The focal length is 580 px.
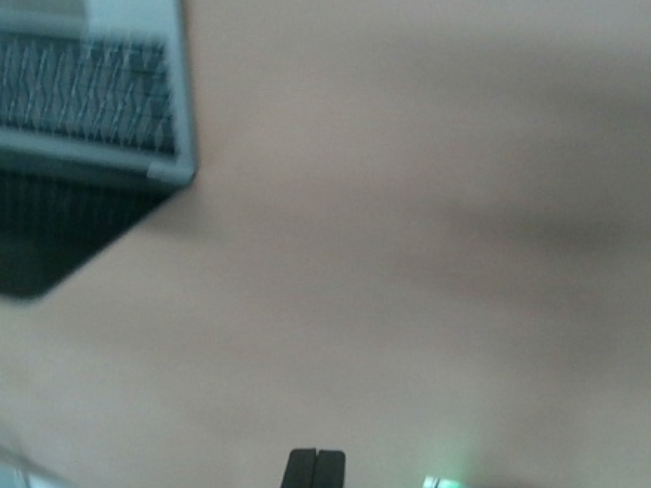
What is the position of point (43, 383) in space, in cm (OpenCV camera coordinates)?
(-38.0, 18.9, 78.3)

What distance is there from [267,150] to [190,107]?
2.98 inches

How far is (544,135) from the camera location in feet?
1.383

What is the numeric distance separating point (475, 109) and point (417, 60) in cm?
5.6

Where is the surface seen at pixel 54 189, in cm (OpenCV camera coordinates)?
(-24.3, -4.9, 53.1)

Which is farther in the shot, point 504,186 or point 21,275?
point 504,186

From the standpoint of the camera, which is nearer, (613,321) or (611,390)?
(613,321)

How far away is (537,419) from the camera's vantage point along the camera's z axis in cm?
54.2

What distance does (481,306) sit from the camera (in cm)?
50.6

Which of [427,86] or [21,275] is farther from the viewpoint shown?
[427,86]

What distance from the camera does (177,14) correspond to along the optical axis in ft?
1.532

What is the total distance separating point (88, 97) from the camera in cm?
53.3

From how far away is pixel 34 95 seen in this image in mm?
553

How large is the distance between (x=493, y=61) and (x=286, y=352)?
1.162 feet

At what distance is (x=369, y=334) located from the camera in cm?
56.2

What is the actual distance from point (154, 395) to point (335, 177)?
0.399 metres

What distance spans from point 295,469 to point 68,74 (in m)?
0.489

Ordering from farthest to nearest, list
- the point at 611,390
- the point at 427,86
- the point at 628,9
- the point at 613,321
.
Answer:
the point at 611,390 > the point at 613,321 > the point at 427,86 > the point at 628,9

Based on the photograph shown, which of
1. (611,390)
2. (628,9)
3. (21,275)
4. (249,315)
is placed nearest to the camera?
(628,9)

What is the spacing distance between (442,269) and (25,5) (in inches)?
16.58

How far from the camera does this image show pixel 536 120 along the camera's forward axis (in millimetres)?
419

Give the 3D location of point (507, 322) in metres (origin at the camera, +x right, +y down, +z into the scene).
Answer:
(0.164, 0.071, 0.505)

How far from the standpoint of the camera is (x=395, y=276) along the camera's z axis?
0.521 meters
